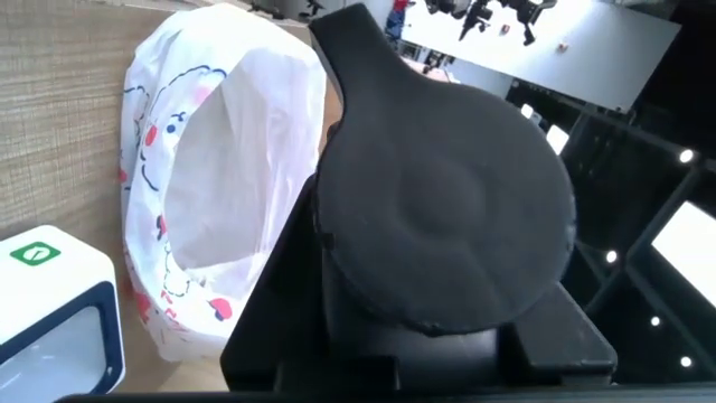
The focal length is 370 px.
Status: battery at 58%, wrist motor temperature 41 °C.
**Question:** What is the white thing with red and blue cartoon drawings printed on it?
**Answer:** An open plastic bag

**Question:** What distance separates the bag @ x=219, y=168 from the point @ x=50, y=325, in cm? Roughly is fine. Leave out the unit.
**Answer:** 26

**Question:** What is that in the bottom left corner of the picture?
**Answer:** A white device with a dark-framed panel

**Question:** From the camera's viewpoint, is the point @ x=50, y=325 closer in than the bag @ x=219, y=168? Answer yes or no.
**Answer:** Yes

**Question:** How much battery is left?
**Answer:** 58%

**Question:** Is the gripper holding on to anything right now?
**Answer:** No, it doesn't appear to be holding anything.

**Question:** What's the depth to point x=27, y=363, in cm? Roughly is fine. Leave out the unit.
**Answer:** 19

**Question:** how far away is point x=75, y=41 from the camera in this shot
[cm] Roughly is fine. Leave out the unit.
**Answer:** 21

